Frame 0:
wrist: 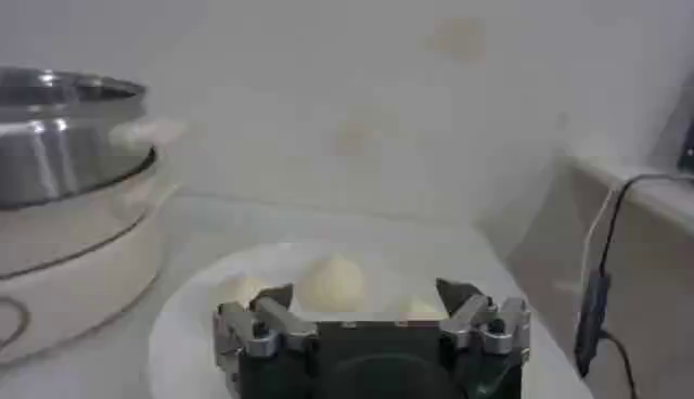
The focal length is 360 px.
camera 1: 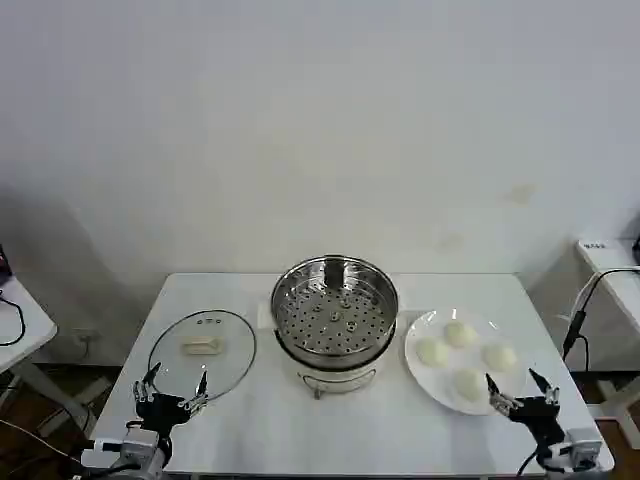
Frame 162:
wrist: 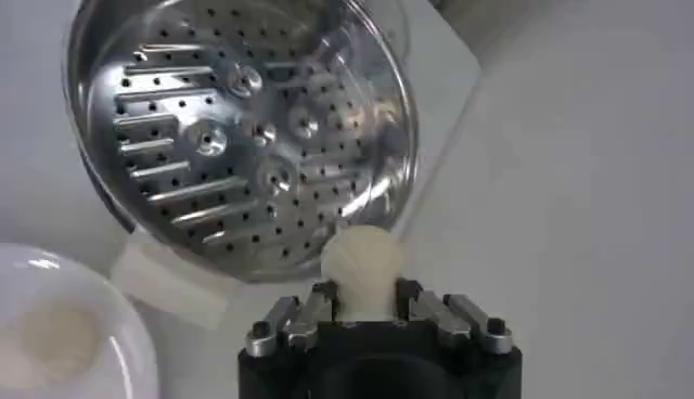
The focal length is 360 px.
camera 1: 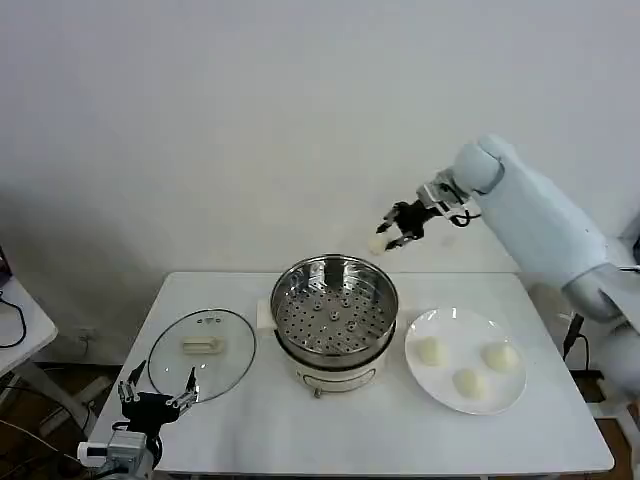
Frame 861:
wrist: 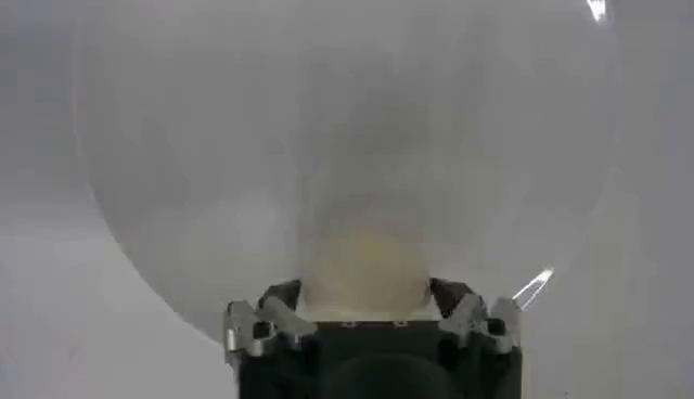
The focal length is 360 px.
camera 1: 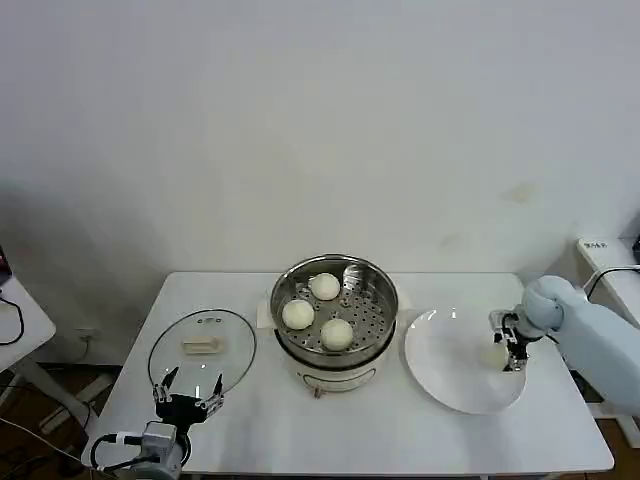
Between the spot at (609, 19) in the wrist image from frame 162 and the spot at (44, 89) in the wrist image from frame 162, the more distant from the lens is the spot at (609, 19) in the wrist image from frame 162.
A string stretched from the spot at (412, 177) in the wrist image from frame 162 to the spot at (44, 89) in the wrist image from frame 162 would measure 16.5 inches.
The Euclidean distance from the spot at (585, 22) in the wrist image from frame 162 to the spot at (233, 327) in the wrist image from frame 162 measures 29.1 inches.
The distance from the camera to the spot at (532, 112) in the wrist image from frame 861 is 8.8 inches.
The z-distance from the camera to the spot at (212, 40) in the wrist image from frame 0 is 22.5 inches.
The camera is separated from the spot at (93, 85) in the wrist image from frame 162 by 11.0 inches.
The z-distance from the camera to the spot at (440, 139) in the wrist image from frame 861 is 8.8 inches.
